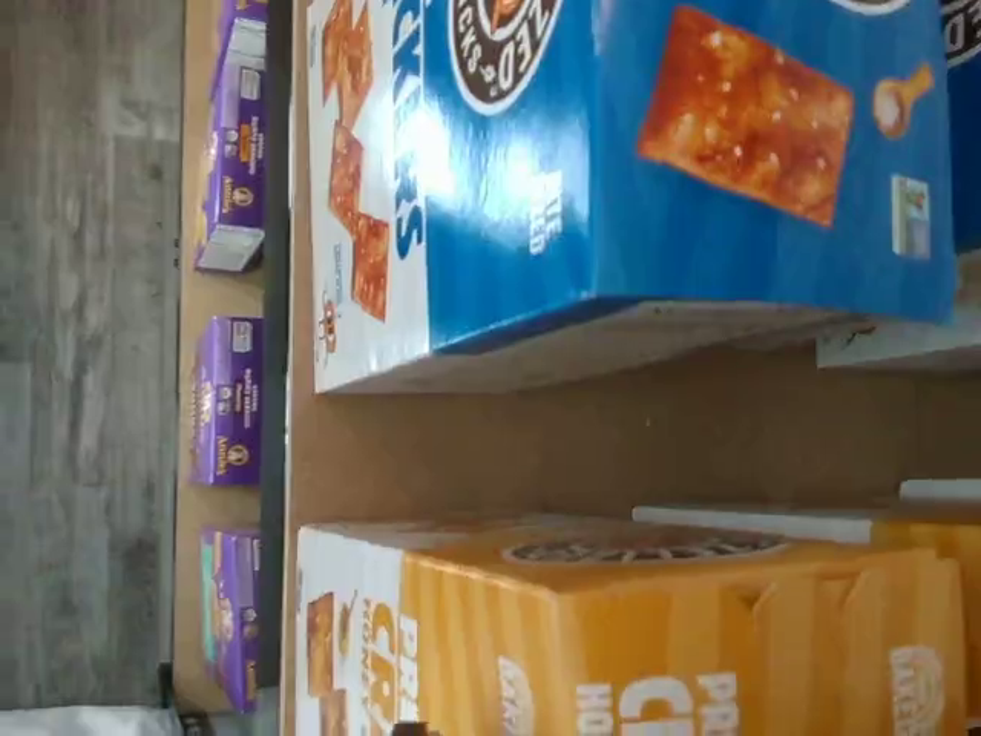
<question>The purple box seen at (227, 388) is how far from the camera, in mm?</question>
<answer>753 mm</answer>
